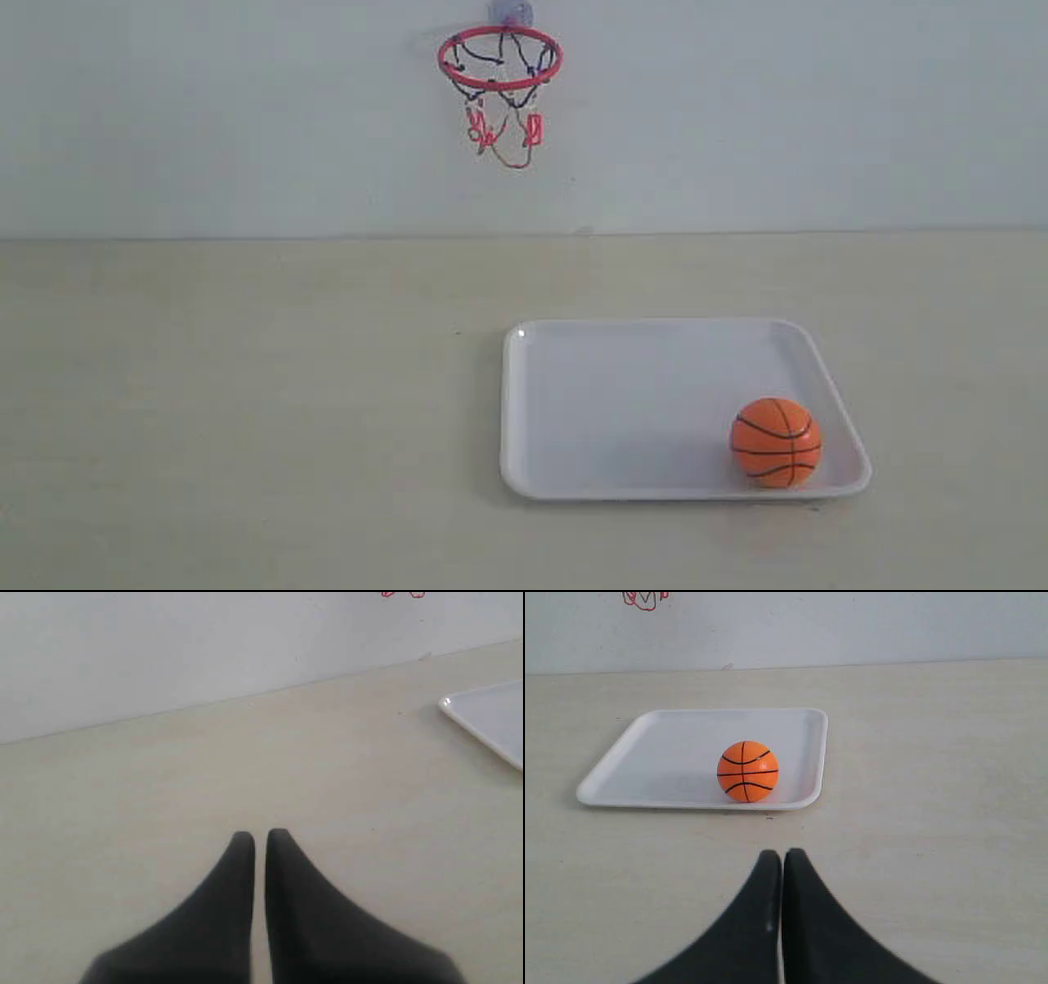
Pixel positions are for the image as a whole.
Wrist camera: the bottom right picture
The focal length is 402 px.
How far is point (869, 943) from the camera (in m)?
0.072
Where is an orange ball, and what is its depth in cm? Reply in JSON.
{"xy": [746, 772], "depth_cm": 37.1}
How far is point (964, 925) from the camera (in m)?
0.283
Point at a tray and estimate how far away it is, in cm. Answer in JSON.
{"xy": [655, 755], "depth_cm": 49.2}
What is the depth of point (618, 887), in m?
0.342
